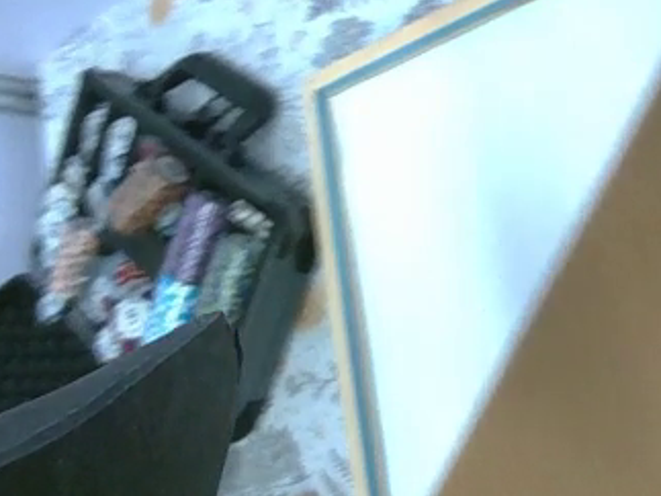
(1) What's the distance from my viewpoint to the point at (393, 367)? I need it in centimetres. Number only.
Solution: 64
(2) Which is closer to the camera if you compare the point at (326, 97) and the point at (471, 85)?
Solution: point at (471, 85)
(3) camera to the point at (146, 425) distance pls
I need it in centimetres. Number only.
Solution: 12
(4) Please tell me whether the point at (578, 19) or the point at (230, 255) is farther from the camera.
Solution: point at (230, 255)
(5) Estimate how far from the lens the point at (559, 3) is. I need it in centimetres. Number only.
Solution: 54
